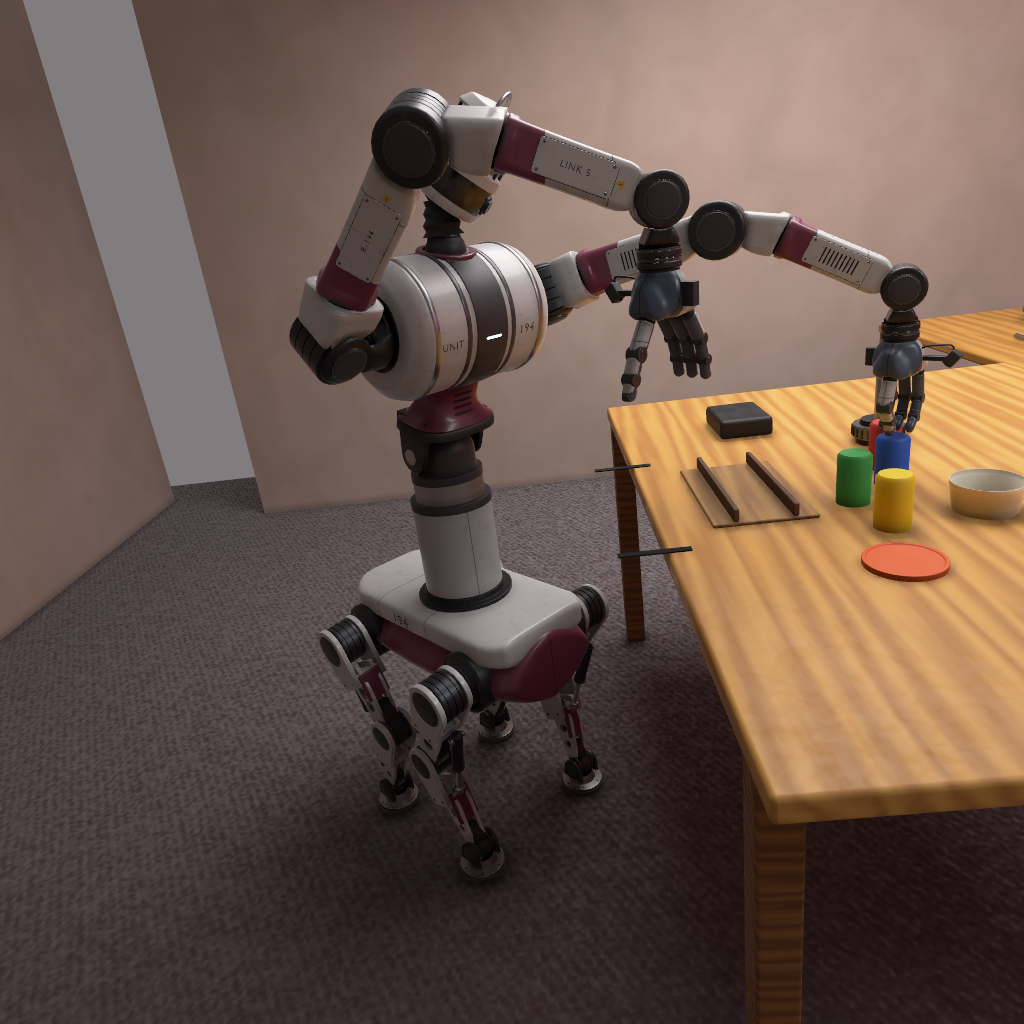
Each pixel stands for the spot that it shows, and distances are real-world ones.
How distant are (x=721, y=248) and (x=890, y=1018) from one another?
1.296 metres

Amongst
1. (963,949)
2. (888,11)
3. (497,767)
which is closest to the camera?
(963,949)

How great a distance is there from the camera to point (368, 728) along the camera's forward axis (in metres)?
2.094

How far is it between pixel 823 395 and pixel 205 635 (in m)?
2.219

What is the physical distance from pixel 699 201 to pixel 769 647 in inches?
114.79

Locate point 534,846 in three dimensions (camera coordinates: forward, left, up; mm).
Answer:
(1629, -49, -729)

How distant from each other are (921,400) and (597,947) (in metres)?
1.151

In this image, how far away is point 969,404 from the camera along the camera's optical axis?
68.78 inches

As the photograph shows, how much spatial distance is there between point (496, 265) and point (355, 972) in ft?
4.312

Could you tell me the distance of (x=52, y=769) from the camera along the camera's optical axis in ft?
6.874

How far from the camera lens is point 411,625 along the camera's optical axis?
1525 mm

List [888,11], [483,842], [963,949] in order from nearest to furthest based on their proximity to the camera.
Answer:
[963,949] < [483,842] < [888,11]

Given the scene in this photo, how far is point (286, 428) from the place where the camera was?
12.325 ft

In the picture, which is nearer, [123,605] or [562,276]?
[562,276]

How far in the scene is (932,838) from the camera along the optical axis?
1522 millimetres

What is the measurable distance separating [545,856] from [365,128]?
3.006m

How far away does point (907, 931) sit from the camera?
4.406ft

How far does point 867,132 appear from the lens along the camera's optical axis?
3.224 m

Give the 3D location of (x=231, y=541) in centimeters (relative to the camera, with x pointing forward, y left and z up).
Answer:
(360.3, 135.1, -14.2)

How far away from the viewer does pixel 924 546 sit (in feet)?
3.616

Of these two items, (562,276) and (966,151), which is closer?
(562,276)

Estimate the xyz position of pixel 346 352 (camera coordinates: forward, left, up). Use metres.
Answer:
(1.124, 0.249, 0.240)

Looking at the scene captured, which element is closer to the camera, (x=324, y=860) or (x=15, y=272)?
(x=324, y=860)
